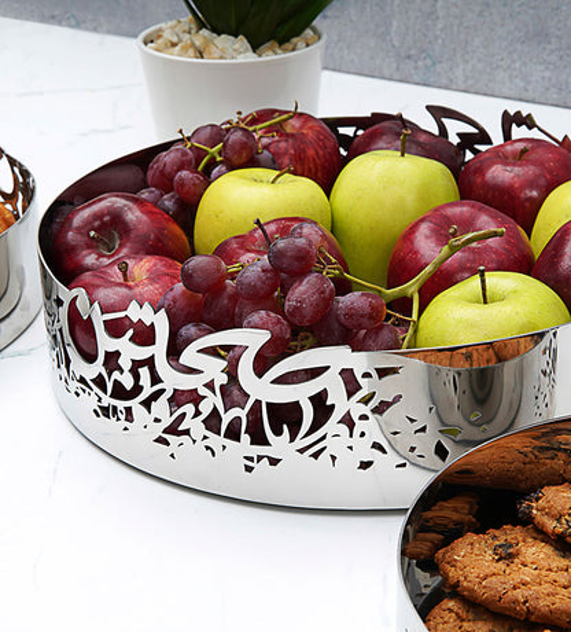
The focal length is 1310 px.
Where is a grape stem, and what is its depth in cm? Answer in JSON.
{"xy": [420, 276], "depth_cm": 65.6}
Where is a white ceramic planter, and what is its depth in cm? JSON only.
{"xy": [225, 85], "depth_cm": 93.1}
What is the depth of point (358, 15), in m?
1.23
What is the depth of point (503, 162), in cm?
77.5
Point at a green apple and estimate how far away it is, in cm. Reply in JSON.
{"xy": [383, 205], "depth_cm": 74.8}
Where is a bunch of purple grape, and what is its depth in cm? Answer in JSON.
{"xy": [277, 309], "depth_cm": 63.7}
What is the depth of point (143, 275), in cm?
68.5
